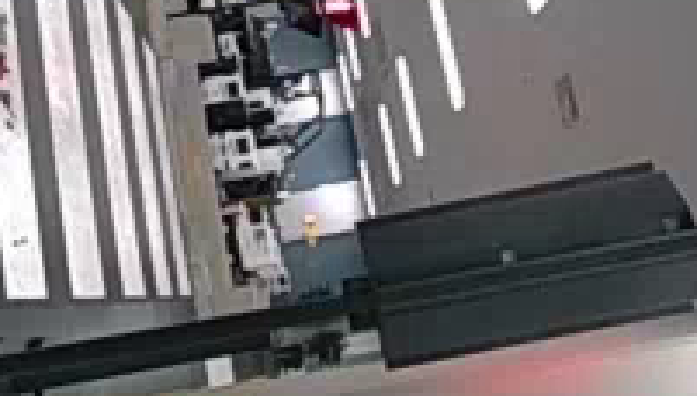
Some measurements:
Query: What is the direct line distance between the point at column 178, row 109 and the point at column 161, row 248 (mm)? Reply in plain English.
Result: Straight-line distance, the point at column 178, row 109 to the point at column 161, row 248: 2381 mm.
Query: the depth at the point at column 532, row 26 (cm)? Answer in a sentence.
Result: Along the camera's viewing axis, the point at column 532, row 26 is 484.6 cm out.
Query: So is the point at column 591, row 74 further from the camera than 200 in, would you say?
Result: no
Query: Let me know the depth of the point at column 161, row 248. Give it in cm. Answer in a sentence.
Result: From the viewpoint of this photo, the point at column 161, row 248 is 544.3 cm away.
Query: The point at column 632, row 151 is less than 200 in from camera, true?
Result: yes
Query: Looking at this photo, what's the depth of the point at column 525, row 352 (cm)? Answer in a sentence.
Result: Relative to the camera, the point at column 525, row 352 sits at a depth of 252.1 cm.
